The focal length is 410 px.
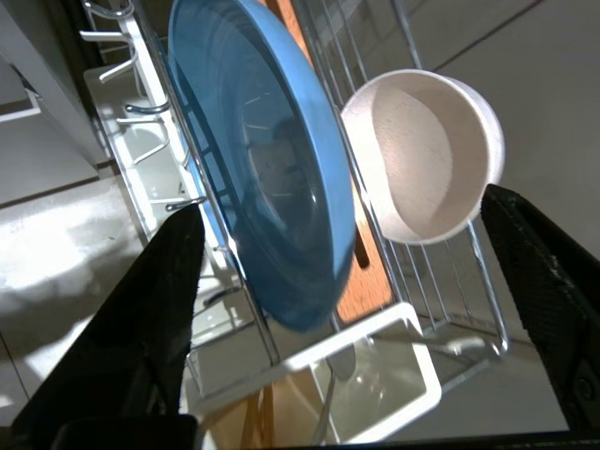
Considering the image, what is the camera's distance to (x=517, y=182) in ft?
1.227

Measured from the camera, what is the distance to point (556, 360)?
8.2cm

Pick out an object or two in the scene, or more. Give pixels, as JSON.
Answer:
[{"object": "plate", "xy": [258, 155]}, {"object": "wooden block", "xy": [367, 280]}]

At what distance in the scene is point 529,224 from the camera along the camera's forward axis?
94 mm

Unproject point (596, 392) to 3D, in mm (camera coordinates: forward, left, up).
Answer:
(70, -54, -30)

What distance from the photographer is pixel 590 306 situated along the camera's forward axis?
0.072m

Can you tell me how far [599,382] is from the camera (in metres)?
0.069

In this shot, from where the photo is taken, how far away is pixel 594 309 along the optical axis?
0.072 m

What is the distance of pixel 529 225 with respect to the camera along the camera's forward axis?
93 millimetres

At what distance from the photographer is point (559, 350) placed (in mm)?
80
